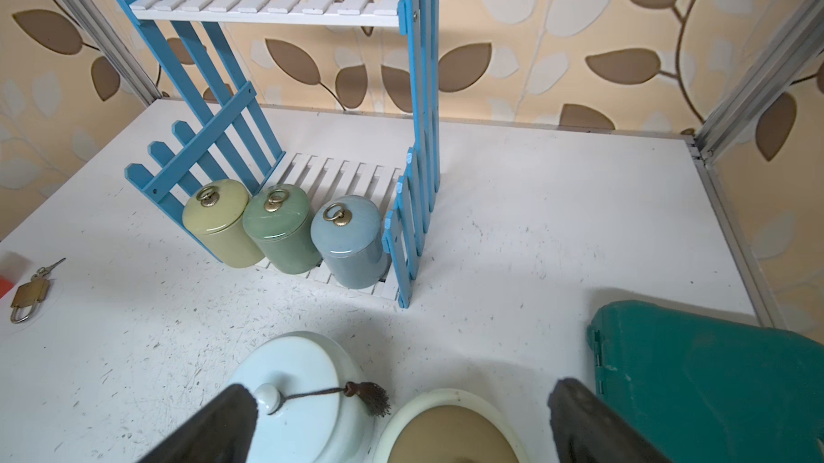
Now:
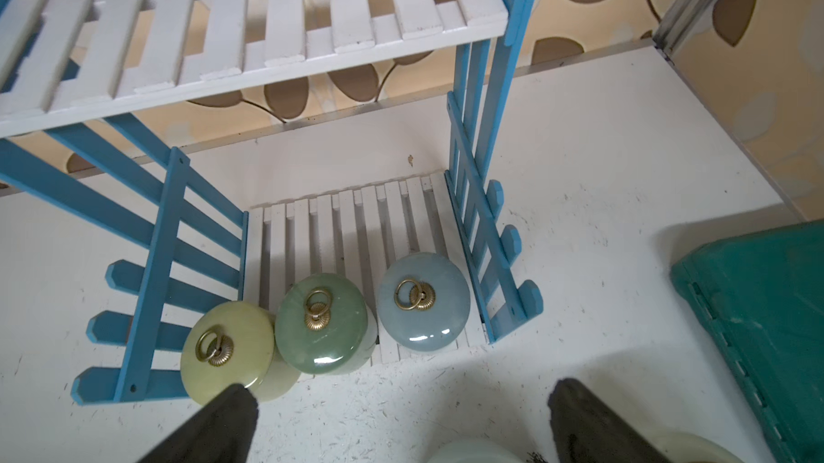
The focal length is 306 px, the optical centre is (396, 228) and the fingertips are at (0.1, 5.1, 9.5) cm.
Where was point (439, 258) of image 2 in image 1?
[367, 202]
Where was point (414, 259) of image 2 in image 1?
[350, 196]
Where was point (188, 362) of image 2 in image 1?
[191, 202]
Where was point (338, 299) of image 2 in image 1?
[290, 199]
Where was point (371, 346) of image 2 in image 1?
[312, 265]
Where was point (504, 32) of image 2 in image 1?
[398, 26]
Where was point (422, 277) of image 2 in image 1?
[349, 207]
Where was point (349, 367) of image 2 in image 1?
[289, 268]
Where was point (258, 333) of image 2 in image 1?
[236, 200]
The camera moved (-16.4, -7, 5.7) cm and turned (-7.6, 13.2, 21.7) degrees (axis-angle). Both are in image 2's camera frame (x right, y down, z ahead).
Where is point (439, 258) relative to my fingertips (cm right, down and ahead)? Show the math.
Match in image 1: (367, 202)
Lens distortion: small
Without the rotation = (367, 202) rotated by (7.6, -13.2, -21.7) degrees = (277, 186)
Parallax in x = 277 - 439 = -162 px
Pixels from centre = 277 - 396 = -119 px
Depth = (focal length · move right - pixels from centre · move ahead) / parallax = (306 · (-16.4) - (-119) · 5.7) / (-162) = (-5018.4 - (-678.3)) / (-162) = -4340.1 / (-162) = 26.8 cm
Right of the camera = (x - centre x) · depth / focal length = (439 - 396) · 26.8 / 306 = 3.8 cm
Down from the camera = (y - centre y) · depth / focal length = (258 - 228) · 26.8 / 306 = 2.6 cm
Offset = (right, down, depth) - fingertips = (3.8, 2.6, 26.8) - (0.1, 5.1, 9.5) = (3.7, -2.5, 17.3) cm
Between the fingers? no
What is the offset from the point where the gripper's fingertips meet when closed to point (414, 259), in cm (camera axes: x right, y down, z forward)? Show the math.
Match in image 1: (350, 196)
Lens distortion: small
Without the rotation = (350, 196) rotated by (7.6, -13.2, -21.7) degrees = (256, 187)
Parallax in x = 256 - 414 = -158 px
Pixels from centre = 256 - 396 = -140 px
Depth = (focal length · move right - pixels from centre · move ahead) / parallax = (306 · (-16.4) - (-140) · 5.7) / (-158) = (-5018.4 - (-798)) / (-158) = -4220.4 / (-158) = 26.7 cm
Right of the camera = (x - centre x) · depth / focal length = (414 - 396) · 26.7 / 306 = 1.6 cm
Down from the camera = (y - centre y) · depth / focal length = (259 - 228) · 26.7 / 306 = 2.7 cm
Offset = (right, down, depth) - fingertips = (1.6, 2.7, 26.7) - (0.1, 5.1, 9.5) = (1.5, -2.4, 17.2) cm
Between the fingers? no
